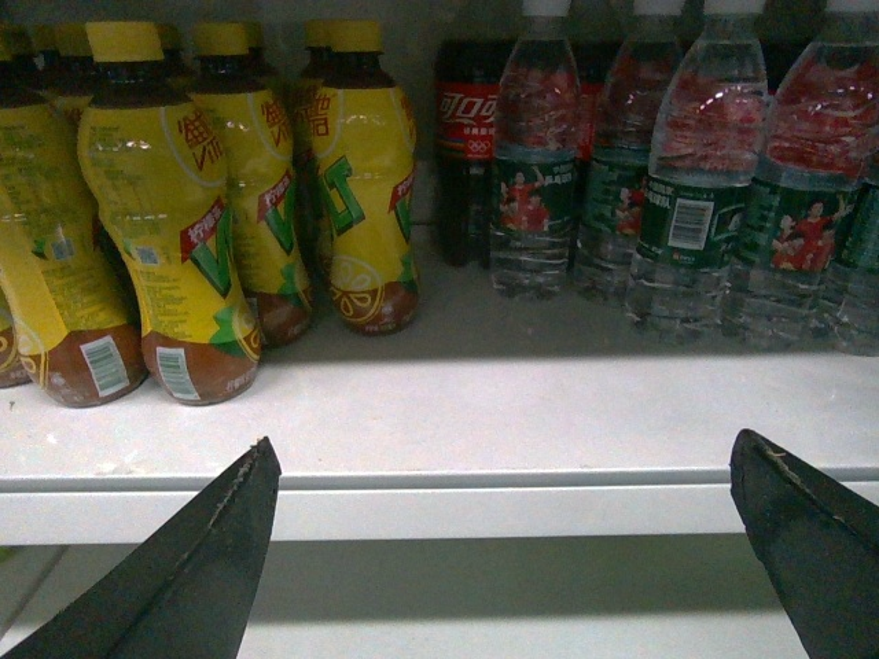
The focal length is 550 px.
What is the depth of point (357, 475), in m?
0.286
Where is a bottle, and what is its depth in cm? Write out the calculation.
Pixel: (151, 151)
Endpoints: (107, 227), (225, 189)
Apparent size = √((225 - 107)² + (227 - 189)²) = 124 px
Actual size ≈ 6.0 cm
Distance from the camera = focal length · actual size / apparent size = 550 · 6.0 / 124 = 26.6 cm
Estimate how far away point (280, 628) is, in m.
0.473
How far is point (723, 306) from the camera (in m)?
0.399
